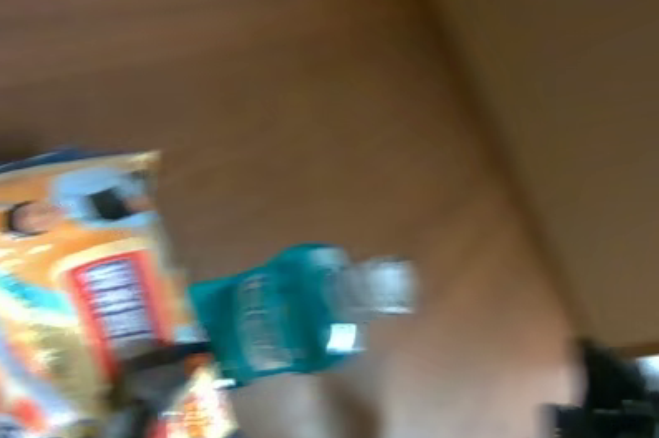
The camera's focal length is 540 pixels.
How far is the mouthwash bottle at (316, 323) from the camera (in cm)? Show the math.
Actual size ≈ 7.0 cm
Endpoints: (287, 248), (332, 365)
Size in the image = √((332 − 287)² + (365 − 248)²) = 125 px
Depth = focal length × actual size / size in the image = 540 × 7.0 / 125 = 30.2 cm
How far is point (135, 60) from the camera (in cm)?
40.9
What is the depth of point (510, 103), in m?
0.892
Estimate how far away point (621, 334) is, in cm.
94.7
